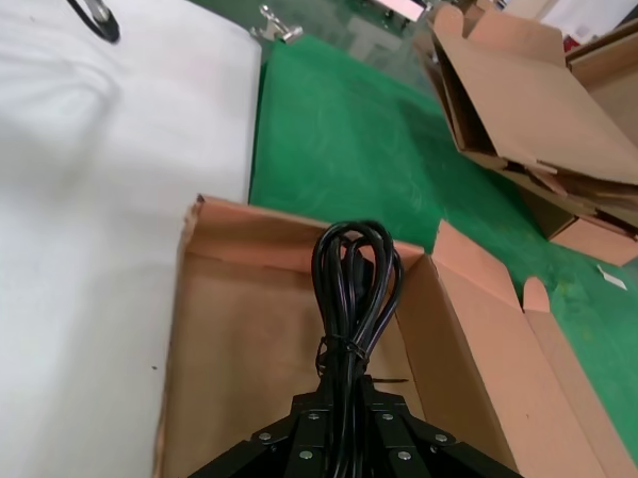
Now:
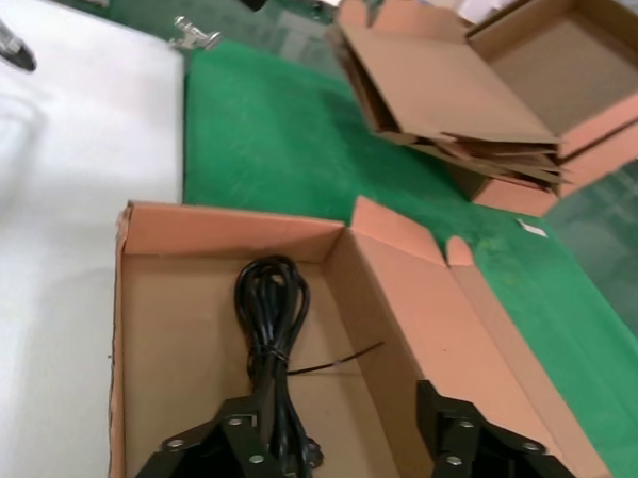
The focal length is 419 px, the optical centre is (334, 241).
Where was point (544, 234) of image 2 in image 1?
[624, 287]
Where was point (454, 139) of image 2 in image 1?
[552, 171]
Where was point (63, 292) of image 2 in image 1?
[114, 286]
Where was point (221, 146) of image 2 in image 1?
[294, 145]
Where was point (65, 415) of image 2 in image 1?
[98, 434]
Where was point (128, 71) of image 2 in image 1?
[207, 55]
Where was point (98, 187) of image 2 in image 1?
[164, 173]
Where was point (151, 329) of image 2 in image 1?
[203, 343]
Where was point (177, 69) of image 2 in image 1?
[256, 59]
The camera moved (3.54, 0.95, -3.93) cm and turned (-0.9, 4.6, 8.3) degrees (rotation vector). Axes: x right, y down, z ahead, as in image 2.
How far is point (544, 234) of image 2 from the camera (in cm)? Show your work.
In image 1: (624, 287)
Lens distortion: small
Without the rotation = (624, 287) rotated by (0.9, -4.6, -8.3) degrees = (580, 240)
Shift in x = 580 - 544 = 36 px
Pixels from centre = 580 - 334 = 246 px
Depth = (focal length * move right - pixels from centre * move ahead) / shift = (419 * 3.54 - 246 * (-3.93)) / 36 = (1483.26 - (-966.78)) / 36 = 2450.04 / 36 = 68.1 cm
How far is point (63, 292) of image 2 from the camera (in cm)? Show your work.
In image 1: (114, 286)
Lens distortion: small
Without the rotation = (114, 286) rotated by (0.9, -4.6, -8.3) degrees = (79, 316)
Shift in y = 316 - 292 = 24 px
Pixels from centre = 316 - 241 = 75 px
Depth = (focal length * move down - pixels from centre * move ahead) / shift = (419 * 0.95 - 75 * (-3.93)) / 24 = (398.05 - (-294.75)) / 24 = 692.8 / 24 = 28.9 cm
